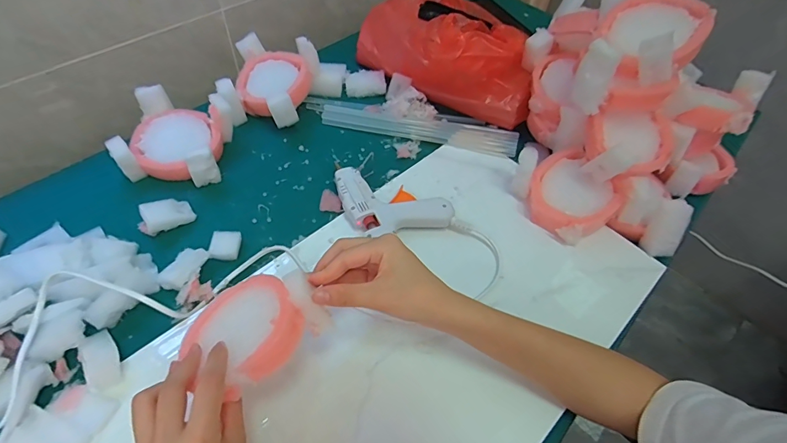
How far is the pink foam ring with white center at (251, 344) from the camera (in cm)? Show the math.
Opposite edges: (302, 313), (225, 401)
Actual size ≈ 9.0 cm
Size in the image = √((302 - 225)² + (401 - 313)²) = 117 px
Focal length ≈ 410 px
Distance = focal length × actual size / size in the image = 410 × 9.0 / 117 = 31.5 cm
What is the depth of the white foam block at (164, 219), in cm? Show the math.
Opposite edges: (138, 226), (196, 215)
Actual size ≈ 6.5 cm
Size in the image = √((196 - 138)² + (226 - 215)²) = 59 px
Distance = focal length × actual size / size in the image = 410 × 6.5 / 59 = 45.2 cm
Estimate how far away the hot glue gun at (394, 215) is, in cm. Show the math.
Opposite edges: (334, 181), (451, 221)
Actual size ≈ 14.5 cm
Size in the image = √((451 - 334)² + (221 - 181)²) = 124 px
Distance = focal length × actual size / size in the image = 410 × 14.5 / 124 = 47.9 cm
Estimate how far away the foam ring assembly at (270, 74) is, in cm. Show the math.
Opposite edges: (273, 51), (238, 125)
Actual size ≈ 11.3 cm
Size in the image = √((273 - 238)² + (125 - 51)²) = 82 px
Distance = focal length × actual size / size in the image = 410 × 11.3 / 82 = 56.5 cm
